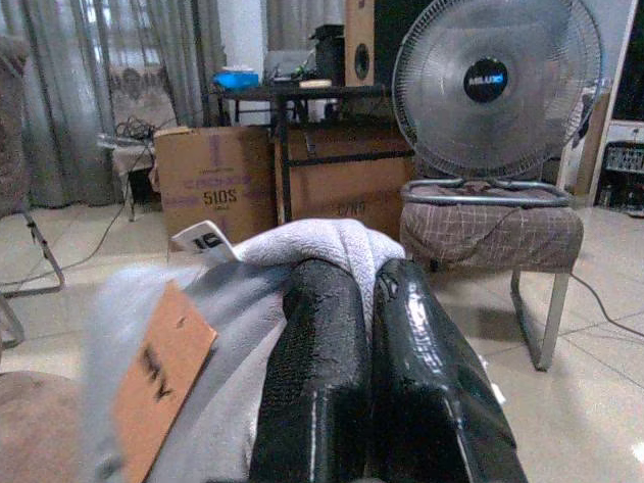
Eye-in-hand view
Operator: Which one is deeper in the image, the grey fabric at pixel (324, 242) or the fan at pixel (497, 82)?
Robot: the fan
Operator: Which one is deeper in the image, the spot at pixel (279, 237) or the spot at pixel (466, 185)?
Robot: the spot at pixel (466, 185)
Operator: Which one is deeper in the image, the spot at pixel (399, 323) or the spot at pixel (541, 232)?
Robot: the spot at pixel (541, 232)
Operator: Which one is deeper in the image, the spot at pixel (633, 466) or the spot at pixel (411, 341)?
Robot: the spot at pixel (633, 466)
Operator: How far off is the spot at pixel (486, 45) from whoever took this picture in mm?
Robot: about 914 millimetres
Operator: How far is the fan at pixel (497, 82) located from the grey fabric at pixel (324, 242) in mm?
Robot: about 968 millimetres
